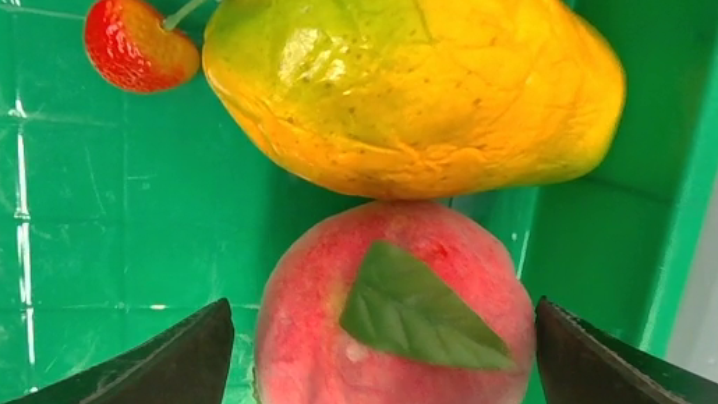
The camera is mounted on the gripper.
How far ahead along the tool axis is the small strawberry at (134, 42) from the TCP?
About 0.041 m
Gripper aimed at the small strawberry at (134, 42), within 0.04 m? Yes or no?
No
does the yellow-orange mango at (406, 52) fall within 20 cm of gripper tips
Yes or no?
Yes
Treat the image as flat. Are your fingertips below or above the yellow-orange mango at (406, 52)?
Below
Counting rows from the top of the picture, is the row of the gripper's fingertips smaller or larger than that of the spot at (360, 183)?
Larger
